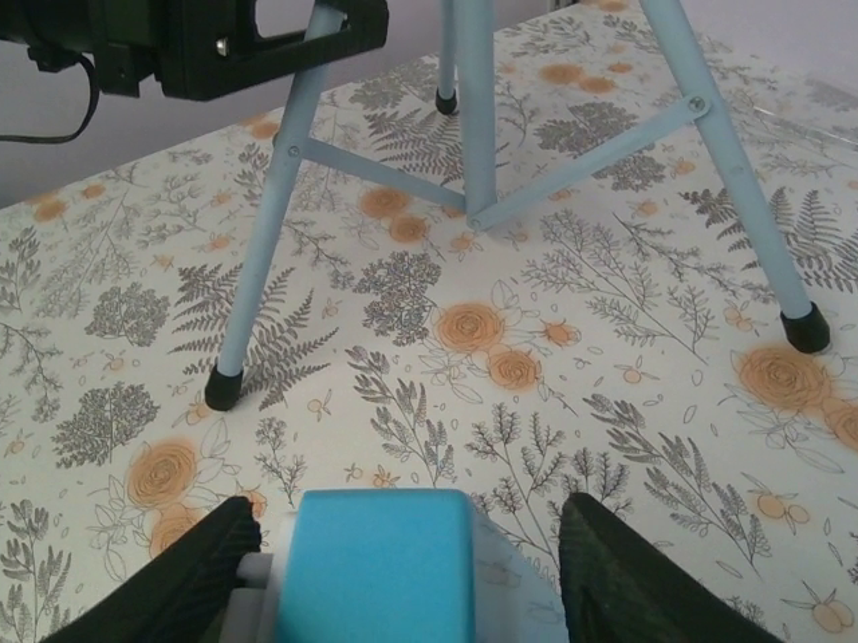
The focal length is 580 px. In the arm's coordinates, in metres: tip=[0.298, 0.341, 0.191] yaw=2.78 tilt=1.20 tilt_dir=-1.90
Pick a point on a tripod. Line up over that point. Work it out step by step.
Tripod: pixel (679, 52)
Where the gripper would land: (414, 531)
Gap right in the picture: about 0.110 m
Gap up in the picture: about 0.210 m
Picture right, in the arm's axes = (cos(yaw), sin(yaw)) = (cos(2.78), sin(2.78)) = (-0.935, 0.354)
Picture up, in the arm's axes = (-sin(yaw), cos(yaw)) = (-0.354, -0.935)
Move = gap right * picture right + gap up * picture up = 0.110 * (-0.935, 0.354) + 0.210 * (-0.354, -0.935) = (-0.177, -0.157) m
New position = tip + move = (0.298, 0.341) + (-0.177, -0.157) = (0.121, 0.184) m
Length of the move = sqrt((-0.177)^2 + (-0.157)^2) = 0.237 m
Already lined up (within 0.02 m)? 0.237 >= 0.02, so no
